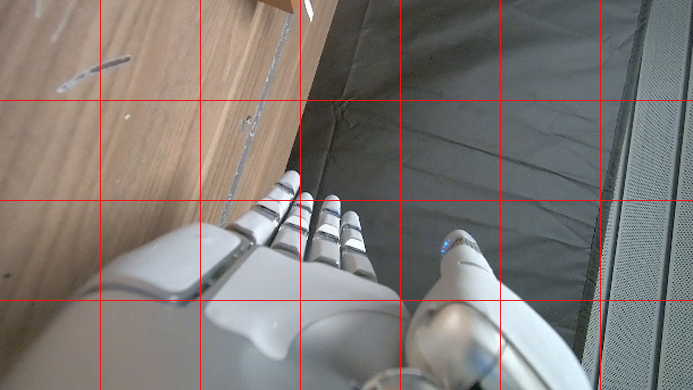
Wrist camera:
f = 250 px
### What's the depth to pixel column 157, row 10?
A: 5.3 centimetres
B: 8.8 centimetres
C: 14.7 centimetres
C: 14.7 centimetres

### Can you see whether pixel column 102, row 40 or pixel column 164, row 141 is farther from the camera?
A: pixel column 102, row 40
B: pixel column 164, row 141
B: pixel column 164, row 141

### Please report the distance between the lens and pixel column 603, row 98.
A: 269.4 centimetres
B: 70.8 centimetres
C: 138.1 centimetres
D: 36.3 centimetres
B: 70.8 centimetres

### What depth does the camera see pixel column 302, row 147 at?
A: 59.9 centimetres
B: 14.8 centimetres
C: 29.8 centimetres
A: 59.9 centimetres

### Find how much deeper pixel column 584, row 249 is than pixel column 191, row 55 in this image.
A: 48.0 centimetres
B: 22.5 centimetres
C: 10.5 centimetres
A: 48.0 centimetres

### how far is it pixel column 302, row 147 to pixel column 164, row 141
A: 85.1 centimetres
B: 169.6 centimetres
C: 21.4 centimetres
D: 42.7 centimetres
D: 42.7 centimetres

